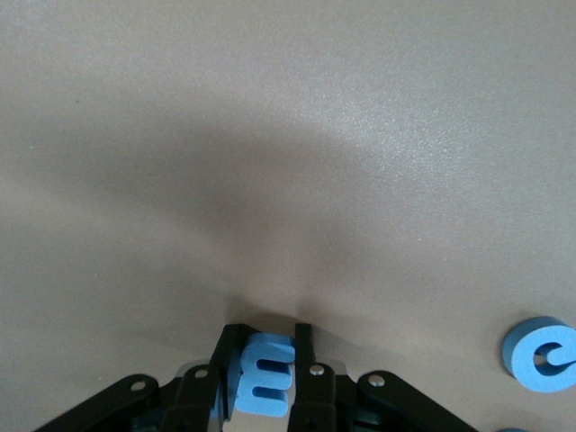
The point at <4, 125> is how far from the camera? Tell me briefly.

Depth: 13.7 centimetres.

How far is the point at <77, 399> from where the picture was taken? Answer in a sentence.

Its depth is about 16.0 centimetres.

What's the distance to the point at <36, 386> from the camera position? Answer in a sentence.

It's 15.9 centimetres away.

